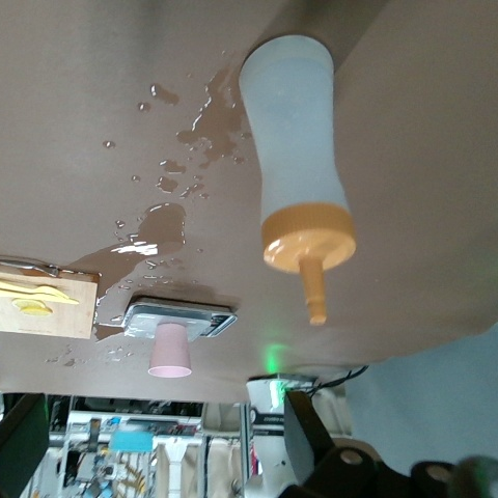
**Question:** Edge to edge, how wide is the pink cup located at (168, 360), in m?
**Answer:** around 0.062 m

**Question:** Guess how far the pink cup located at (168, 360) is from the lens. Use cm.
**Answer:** around 68.1 cm

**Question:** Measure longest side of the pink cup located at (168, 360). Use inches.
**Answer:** around 3.7 in

